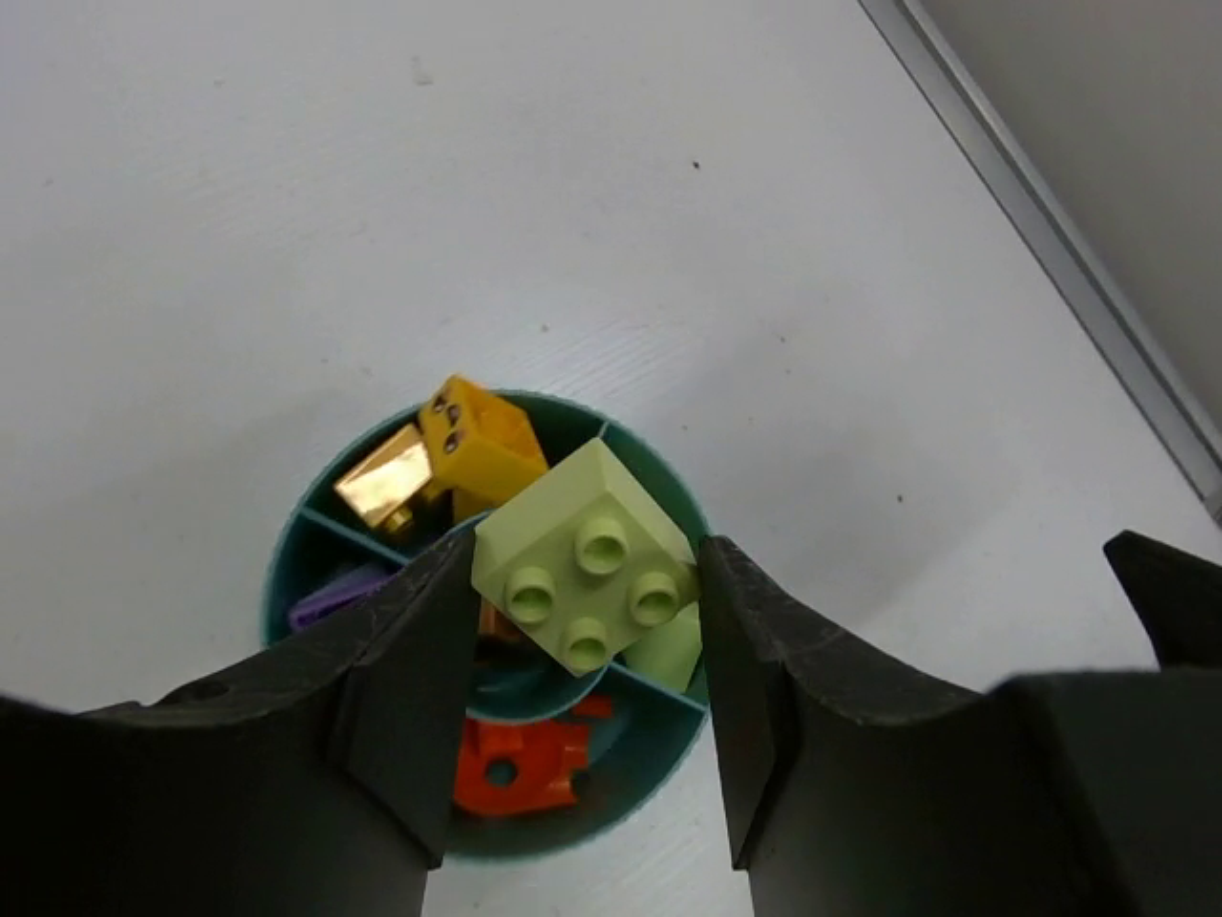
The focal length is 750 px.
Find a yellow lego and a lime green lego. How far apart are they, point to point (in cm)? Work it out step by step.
Yellow lego: at (485, 453), depth: about 22.7 cm
Lime green lego: at (587, 564), depth: about 13.5 cm
Gap across the image: about 4.1 cm
Depth gap = 22.7 - 13.5 = 9.2 cm
Total distance = sqrt(gap across the image^2 + depth gap^2) = sqrt(4.1^2 + 9.2^2) = 10.1 cm
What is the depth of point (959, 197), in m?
0.435
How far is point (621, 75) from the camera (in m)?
0.398
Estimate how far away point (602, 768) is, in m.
0.281
